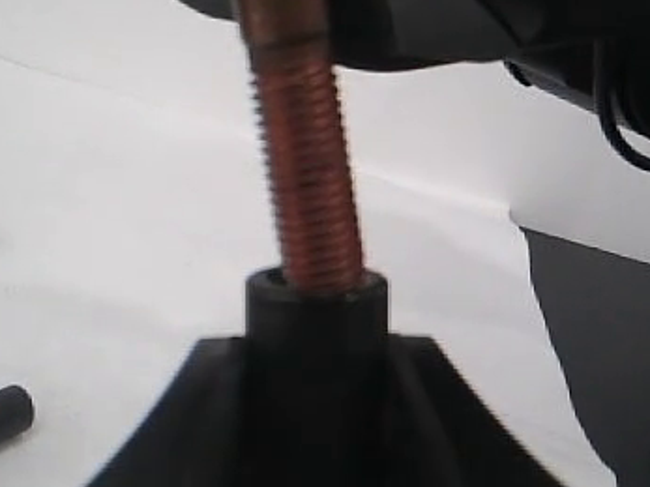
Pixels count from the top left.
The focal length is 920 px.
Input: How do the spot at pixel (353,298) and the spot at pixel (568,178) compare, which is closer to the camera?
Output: spot at pixel (353,298)
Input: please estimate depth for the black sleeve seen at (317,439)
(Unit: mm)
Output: 105
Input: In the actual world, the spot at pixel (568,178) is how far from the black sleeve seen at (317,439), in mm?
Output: 707
